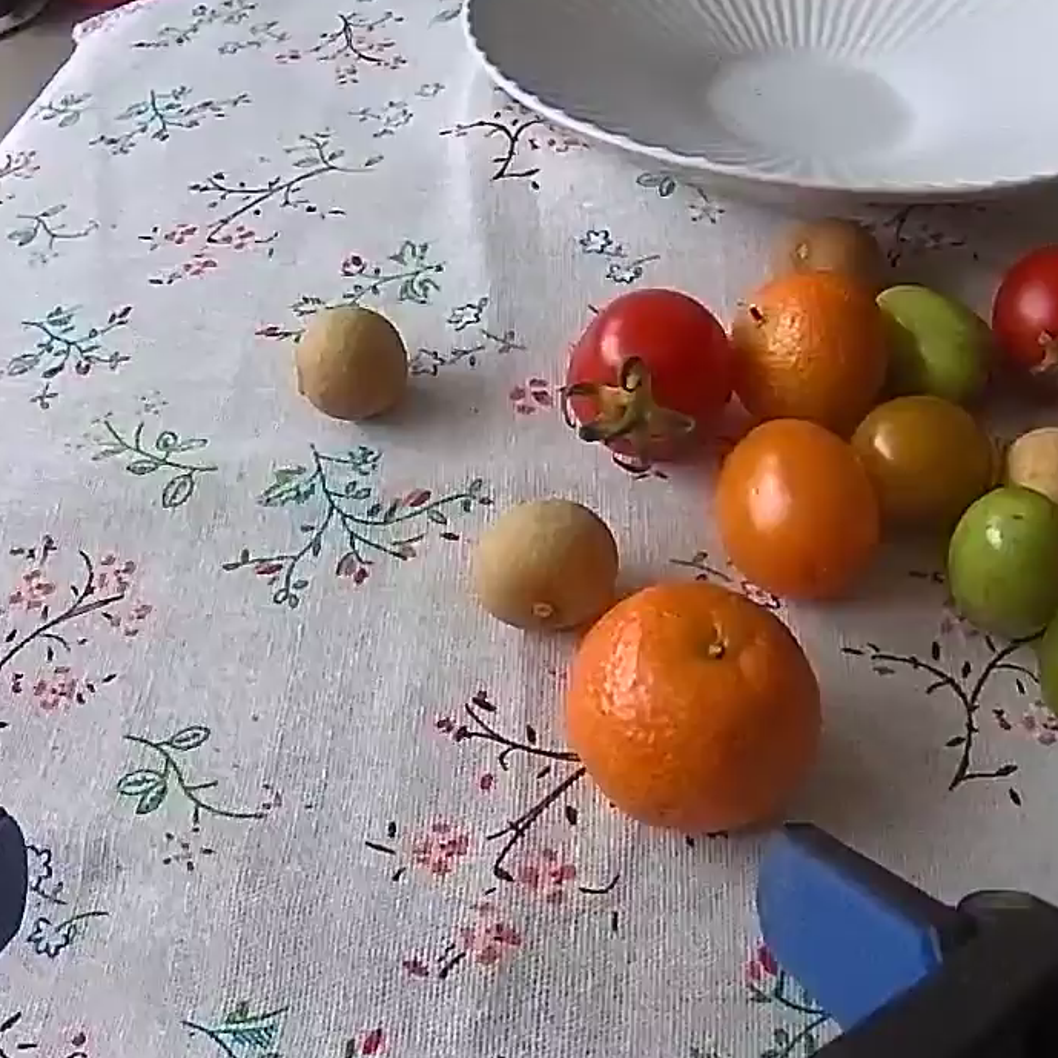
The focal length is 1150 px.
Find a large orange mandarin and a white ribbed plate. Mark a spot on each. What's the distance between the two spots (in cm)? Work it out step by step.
Large orange mandarin: pixel (696, 700), depth ≈ 17.0 cm
White ribbed plate: pixel (790, 48), depth ≈ 33.6 cm
Gap in the image plane ≈ 20.9 cm
Depth gap = 33.6 - 17.0 = 16.6 cm
Straight-line distance = sqrt(gap in the image plane^2 + depth gap^2) = sqrt(20.9^2 + 16.6^2) = 26.7 cm
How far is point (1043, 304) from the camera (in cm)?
22.2
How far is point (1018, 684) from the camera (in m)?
0.20
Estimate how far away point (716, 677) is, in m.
0.17
